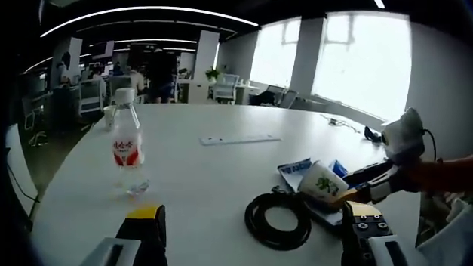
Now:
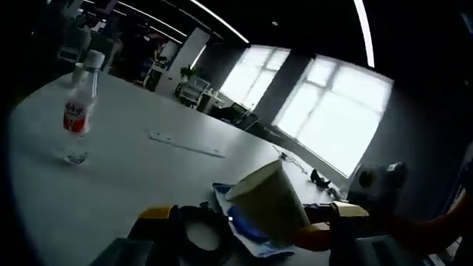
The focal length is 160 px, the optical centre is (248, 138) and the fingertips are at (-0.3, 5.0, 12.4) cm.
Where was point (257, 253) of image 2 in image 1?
[335, 222]
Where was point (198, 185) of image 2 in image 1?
[264, 172]
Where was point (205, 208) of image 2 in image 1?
[277, 192]
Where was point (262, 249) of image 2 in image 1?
[338, 217]
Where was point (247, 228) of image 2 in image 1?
[318, 201]
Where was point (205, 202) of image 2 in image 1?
[276, 186]
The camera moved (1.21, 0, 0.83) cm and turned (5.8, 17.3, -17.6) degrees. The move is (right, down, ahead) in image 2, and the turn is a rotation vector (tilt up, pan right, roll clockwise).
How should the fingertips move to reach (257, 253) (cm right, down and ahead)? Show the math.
In image 1: (335, 222)
Lens distortion: too large to triangulate
Depth by eye: about 21.5 cm
Right of the camera: about 1.5 cm
Down from the camera: about 19.1 cm
From the fingertips = (right, down, depth) - fingertips = (1.5, 19.1, 21.5) - (-0.3, 5.0, 12.4) = (1.8, 14.1, 9.1) cm
Between the fingers? no
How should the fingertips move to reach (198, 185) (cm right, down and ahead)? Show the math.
In image 1: (264, 172)
Lens distortion: small
With the camera's turn undone = (264, 172) rotated by (-5.8, -17.3, 17.6) degrees = (201, 186)
Shift in x = 201 - 198 = 3 px, too small to triangulate
Depth by eye: about 33.7 cm
Right of the camera: about -11.5 cm
Down from the camera: about 10.7 cm
From the fingertips = (right, down, depth) - fingertips = (-11.5, 10.7, 33.7) - (-0.3, 5.0, 12.4) = (-11.2, 5.7, 21.3) cm
Between the fingers? no
